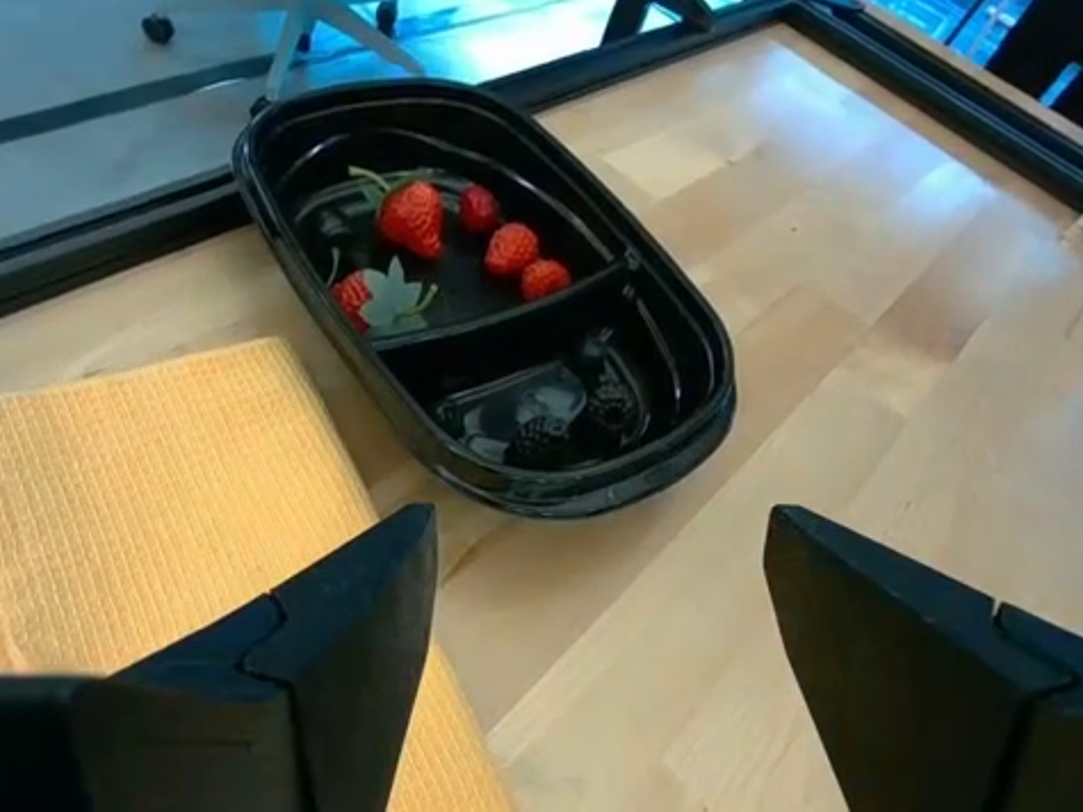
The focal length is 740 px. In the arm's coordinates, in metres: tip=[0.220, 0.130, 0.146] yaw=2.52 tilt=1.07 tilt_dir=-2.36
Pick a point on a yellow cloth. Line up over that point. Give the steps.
Yellow cloth: at (156, 489)
Going straight down, the gripper lands at: (423, 765)
Error right in the picture ≈ -0.091 m
Error up in the picture ≈ 0.072 m
Picture right, in the arm's axes = (cos(yaw), sin(yaw)) = (cos(2.52), sin(2.52)) = (-0.813, 0.582)
Picture up, in the arm's axes = (-sin(yaw), cos(yaw)) = (-0.582, -0.813)
Move = error right * picture right + error up * picture up = -0.091 * (-0.813, 0.582) + 0.072 * (-0.582, -0.813) = (0.032, -0.111) m
Goal = tip + move = (0.220, 0.130) + (0.032, -0.111) = (0.252, 0.019) m
Distance to move = sqrt(0.032^2 + (-0.111)^2) = 0.116 m
Already lined up (within 0.02 m)? 0.116 >= 0.02, so no
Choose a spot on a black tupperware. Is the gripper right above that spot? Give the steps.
Black tupperware: at (555, 398)
Going straight down, the gripper lands at: (423, 765)
Error right in the picture ≈ 0.045 m
Error up in the picture ≈ 0.152 m
Picture right, in the arm's axes = (cos(yaw), sin(yaw)) = (cos(2.52), sin(2.52)) = (-0.813, 0.582)
Picture up, in the arm's axes = (-sin(yaw), cos(yaw)) = (-0.582, -0.813)
Move = error right * picture right + error up * picture up = 0.045 * (-0.813, 0.582) + 0.152 * (-0.582, -0.813) = (-0.125, -0.097) m
Goal = tip + move = (0.220, 0.130) + (-0.125, -0.097) = (0.095, 0.033) m
Distance to move = sqrt((-0.125)^2 + (-0.097)^2) = 0.158 m
Lined up (within 0.02 m)? 0.158 >= 0.02, so no
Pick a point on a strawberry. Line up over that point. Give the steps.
Strawberry: at (509, 256)
Going straight down, the gripper lands at: (423, 765)
Error right in the picture ≈ 0.022 m
Error up in the picture ≈ 0.230 m
Picture right, in the arm's axes = (cos(yaw), sin(yaw)) = (cos(2.52), sin(2.52)) = (-0.813, 0.582)
Picture up, in the arm's axes = (-sin(yaw), cos(yaw)) = (-0.582, -0.813)
Move = error right * picture right + error up * picture up = 0.022 * (-0.813, 0.582) + 0.230 * (-0.582, -0.813) = (-0.152, -0.174) m
Goal = tip + move = (0.220, 0.130) + (-0.152, -0.174) = (0.068, -0.044) m
Distance to move = sqrt((-0.152)^2 + (-0.174)^2) = 0.231 m
Already lined up (within 0.02 m)? 0.231 >= 0.02, so no
